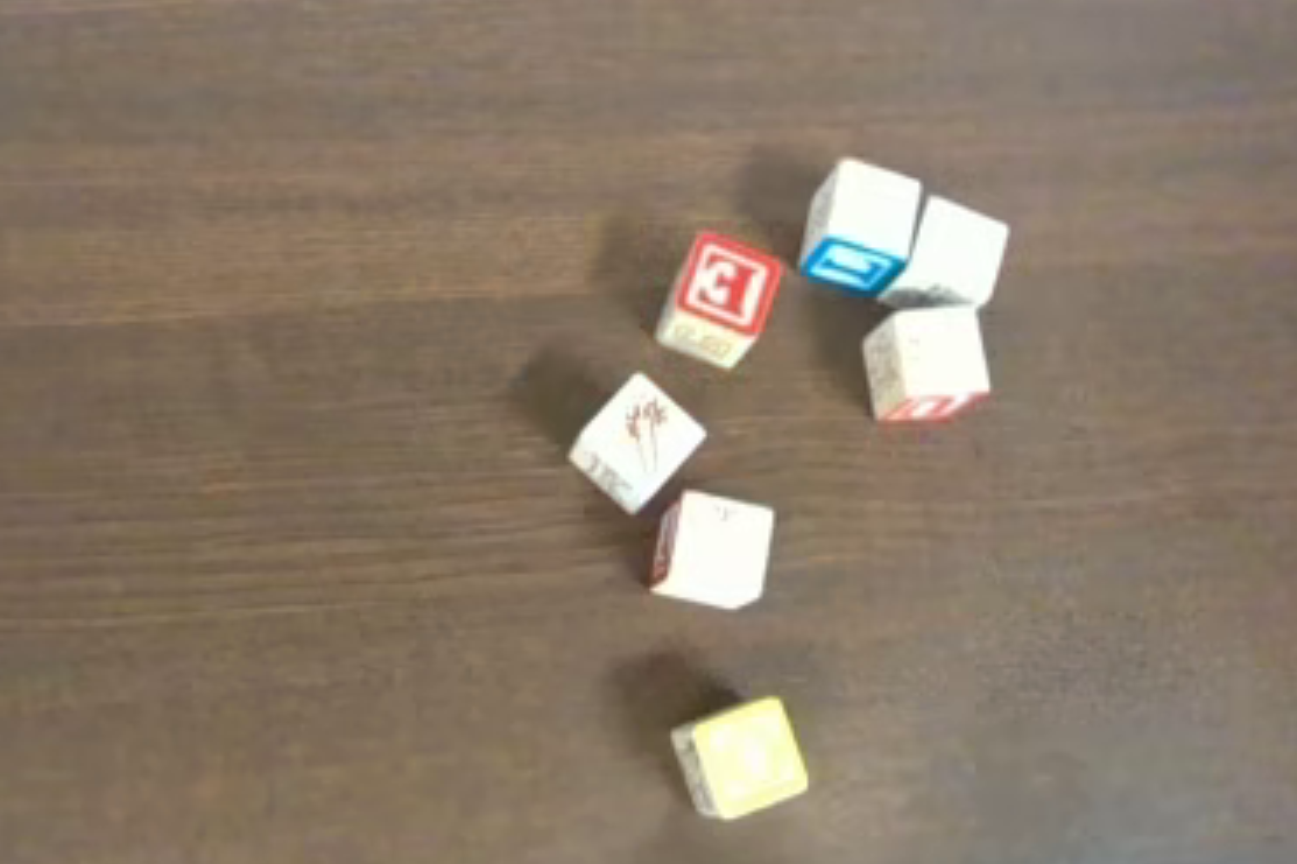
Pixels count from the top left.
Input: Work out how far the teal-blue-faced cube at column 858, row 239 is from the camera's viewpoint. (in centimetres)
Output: about 39.0 cm
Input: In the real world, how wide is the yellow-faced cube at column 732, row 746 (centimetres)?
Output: about 3.6 cm
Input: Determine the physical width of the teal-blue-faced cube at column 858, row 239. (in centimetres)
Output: about 3.5 cm
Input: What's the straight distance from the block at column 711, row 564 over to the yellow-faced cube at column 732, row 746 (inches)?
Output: about 2.3 in
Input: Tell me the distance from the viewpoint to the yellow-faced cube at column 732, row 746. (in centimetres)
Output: about 35.6 cm
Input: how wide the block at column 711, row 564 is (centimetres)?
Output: about 3.6 cm
